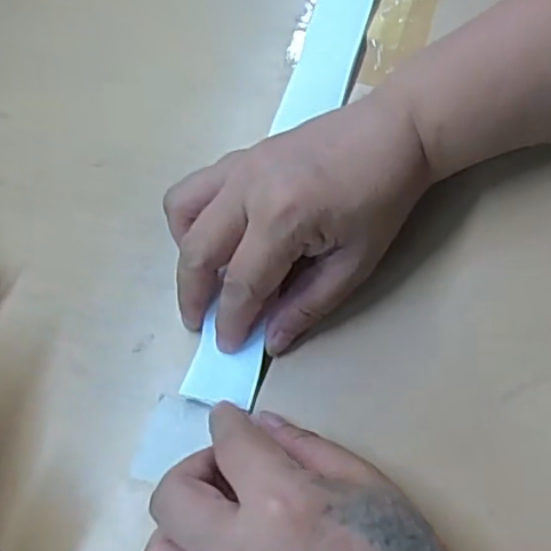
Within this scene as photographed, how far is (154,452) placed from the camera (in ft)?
0.949

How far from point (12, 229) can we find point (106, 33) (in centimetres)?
12.9

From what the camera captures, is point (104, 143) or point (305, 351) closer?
point (305, 351)

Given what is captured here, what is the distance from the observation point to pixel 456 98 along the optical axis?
267 millimetres

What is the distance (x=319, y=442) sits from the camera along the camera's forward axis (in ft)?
0.848

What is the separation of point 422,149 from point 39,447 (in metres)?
0.205

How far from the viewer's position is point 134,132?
0.366m

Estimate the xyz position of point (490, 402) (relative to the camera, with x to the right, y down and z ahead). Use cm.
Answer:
(9.0, 5.3, 26.6)

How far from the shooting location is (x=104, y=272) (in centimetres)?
32.9

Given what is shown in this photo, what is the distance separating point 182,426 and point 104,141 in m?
0.161

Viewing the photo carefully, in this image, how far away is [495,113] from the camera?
26.4 centimetres

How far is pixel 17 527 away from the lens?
28.7cm

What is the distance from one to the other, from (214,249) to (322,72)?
0.437ft

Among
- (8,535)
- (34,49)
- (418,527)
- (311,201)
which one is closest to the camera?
(418,527)

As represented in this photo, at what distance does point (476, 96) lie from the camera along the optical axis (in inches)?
10.44

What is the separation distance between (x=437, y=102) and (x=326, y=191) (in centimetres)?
6.4

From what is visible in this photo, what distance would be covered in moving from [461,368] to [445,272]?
0.044 m

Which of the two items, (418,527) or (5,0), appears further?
(5,0)

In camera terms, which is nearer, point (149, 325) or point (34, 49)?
point (149, 325)

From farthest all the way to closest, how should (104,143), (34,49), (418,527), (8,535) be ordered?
(34,49), (104,143), (8,535), (418,527)

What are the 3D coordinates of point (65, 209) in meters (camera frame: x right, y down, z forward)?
(-0.101, -0.032, 0.350)

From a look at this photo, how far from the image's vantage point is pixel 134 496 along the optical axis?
0.283 meters

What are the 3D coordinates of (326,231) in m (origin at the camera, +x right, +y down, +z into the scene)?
(0.021, -0.017, 0.259)
